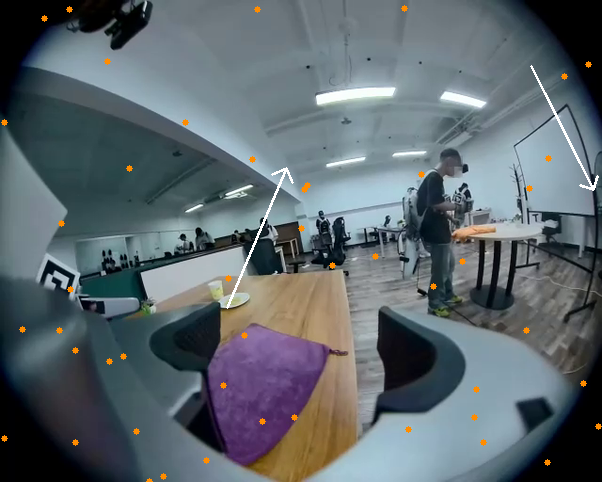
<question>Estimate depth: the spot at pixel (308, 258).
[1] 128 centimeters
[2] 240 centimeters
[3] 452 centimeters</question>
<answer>[3]</answer>
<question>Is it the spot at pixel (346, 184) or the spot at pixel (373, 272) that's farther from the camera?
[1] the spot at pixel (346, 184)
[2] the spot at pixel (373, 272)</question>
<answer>[1]</answer>
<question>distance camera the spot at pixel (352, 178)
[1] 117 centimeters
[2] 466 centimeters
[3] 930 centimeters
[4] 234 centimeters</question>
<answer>[2]</answer>
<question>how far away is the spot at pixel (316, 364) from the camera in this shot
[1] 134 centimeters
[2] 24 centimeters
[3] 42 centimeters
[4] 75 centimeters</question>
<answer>[2]</answer>
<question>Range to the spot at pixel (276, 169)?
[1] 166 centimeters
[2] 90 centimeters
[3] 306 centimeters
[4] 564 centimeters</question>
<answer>[3]</answer>
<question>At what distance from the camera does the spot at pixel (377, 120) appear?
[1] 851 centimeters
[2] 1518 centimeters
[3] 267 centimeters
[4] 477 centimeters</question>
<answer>[3]</answer>
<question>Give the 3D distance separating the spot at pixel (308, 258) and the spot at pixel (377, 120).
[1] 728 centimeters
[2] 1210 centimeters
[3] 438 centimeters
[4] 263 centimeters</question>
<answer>[3]</answer>
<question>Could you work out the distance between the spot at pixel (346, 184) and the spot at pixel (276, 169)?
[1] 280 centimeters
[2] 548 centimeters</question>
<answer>[1]</answer>
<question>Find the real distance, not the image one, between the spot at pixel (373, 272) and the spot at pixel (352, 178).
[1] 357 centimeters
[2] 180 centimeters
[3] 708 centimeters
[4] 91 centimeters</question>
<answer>[1]</answer>
